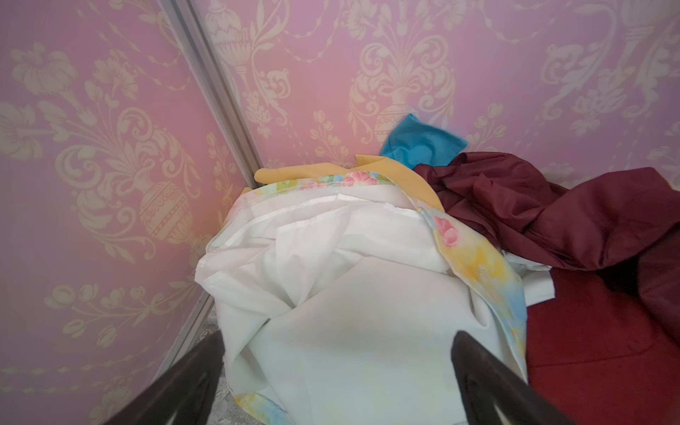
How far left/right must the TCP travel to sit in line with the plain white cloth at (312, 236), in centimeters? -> Probably 2.2 centimeters to the left.
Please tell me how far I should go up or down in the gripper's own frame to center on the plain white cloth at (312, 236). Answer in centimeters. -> The TCP, moving up or down in the gripper's own frame to center on the plain white cloth at (312, 236), needs to go 4.3 centimeters down.
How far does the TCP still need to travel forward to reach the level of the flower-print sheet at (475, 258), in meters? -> Close to 0.130 meters.
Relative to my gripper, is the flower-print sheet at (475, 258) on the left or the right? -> Right for the flower-print sheet at (475, 258).
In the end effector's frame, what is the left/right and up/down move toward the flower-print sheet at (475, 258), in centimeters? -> It's 14.0 centimeters to the right and 6.1 centimeters down.
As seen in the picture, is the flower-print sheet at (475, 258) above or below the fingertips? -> In the picture, the flower-print sheet at (475, 258) is above the fingertips.
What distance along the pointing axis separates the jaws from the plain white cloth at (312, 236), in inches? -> 5.6 inches forward.
